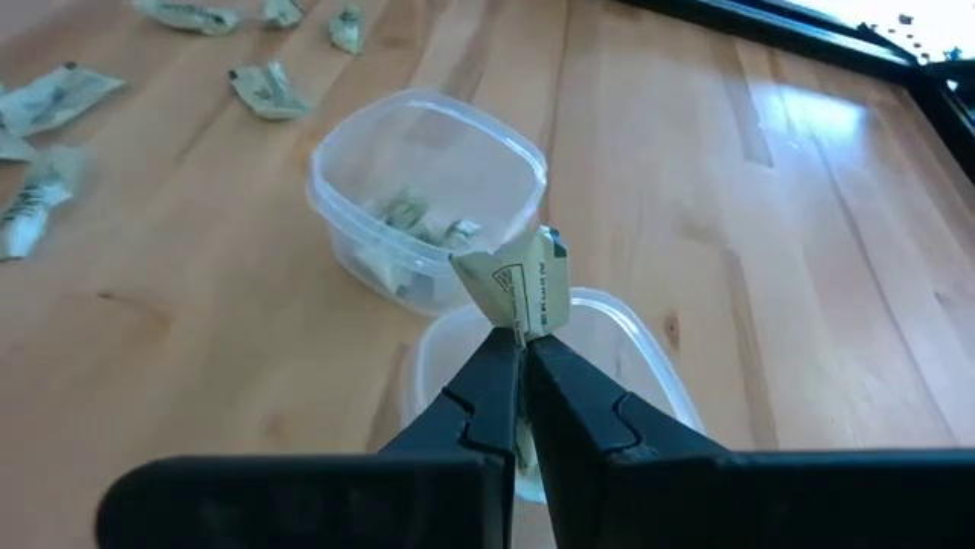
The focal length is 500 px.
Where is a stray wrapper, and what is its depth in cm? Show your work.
Location: (262, 84)
Endpoints: (250, 106), (287, 79)
Span in the image = √((287 − 250)² + (106 − 79)²) = 46 px
Real span ≈ 2.7 cm
Depth = focal length × real span / span in the image = 500 × 2.7 / 46 = 29.3 cm
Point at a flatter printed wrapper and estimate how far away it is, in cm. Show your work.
Location: (515, 276)
Endpoints: (477, 304), (567, 273)
Span in the image = √((567 − 477)² + (304 − 273)²) = 95 px
Real span ≈ 2.0 cm
Depth = focal length × real span / span in the image = 500 × 2.0 / 95 = 10.5 cm
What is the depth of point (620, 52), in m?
0.41
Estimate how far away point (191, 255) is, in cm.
21.6
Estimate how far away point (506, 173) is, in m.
0.24
